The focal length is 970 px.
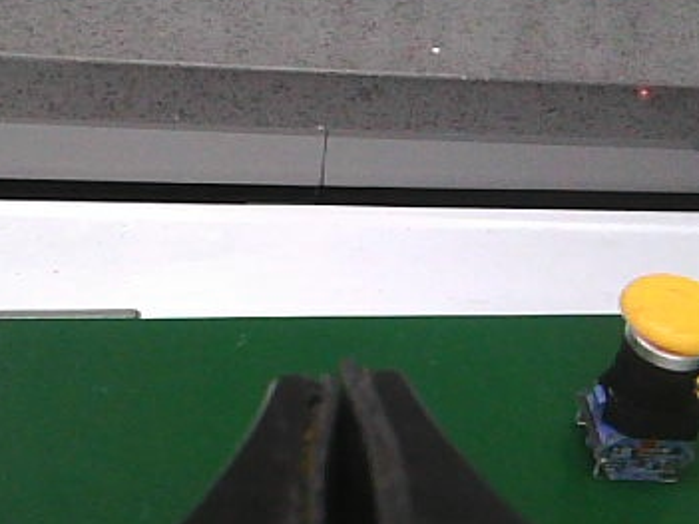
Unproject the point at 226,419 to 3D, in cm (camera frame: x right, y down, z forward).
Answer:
(-4.7, 6.0, 37.7)

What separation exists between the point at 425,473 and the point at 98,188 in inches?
21.07

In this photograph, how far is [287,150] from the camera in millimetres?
593

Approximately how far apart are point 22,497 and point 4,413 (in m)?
0.041

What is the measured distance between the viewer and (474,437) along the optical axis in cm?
38.2

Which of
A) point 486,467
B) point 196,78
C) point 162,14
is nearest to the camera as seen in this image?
point 486,467

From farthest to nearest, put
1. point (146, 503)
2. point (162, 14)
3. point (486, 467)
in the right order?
point (162, 14) → point (486, 467) → point (146, 503)

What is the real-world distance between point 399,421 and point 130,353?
309 millimetres

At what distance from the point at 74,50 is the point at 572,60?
0.966 ft

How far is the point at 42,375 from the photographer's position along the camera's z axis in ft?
1.264

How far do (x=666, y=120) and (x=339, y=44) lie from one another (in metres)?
0.204

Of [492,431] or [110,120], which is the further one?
[110,120]

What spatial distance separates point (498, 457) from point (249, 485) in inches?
11.73

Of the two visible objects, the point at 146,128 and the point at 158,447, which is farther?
the point at 146,128

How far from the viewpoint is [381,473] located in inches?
3.70

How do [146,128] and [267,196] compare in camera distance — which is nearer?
[146,128]

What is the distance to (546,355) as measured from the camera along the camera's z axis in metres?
0.422

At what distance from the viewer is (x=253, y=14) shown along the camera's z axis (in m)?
0.601

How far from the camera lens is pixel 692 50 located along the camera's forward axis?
24.39 inches

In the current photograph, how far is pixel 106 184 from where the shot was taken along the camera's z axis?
59.9 cm

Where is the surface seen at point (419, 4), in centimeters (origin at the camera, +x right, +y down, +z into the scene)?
(4.6, -16.9, 63.7)

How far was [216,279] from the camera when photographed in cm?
54.7

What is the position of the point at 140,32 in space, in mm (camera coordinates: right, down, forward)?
(-123, -134, 566)
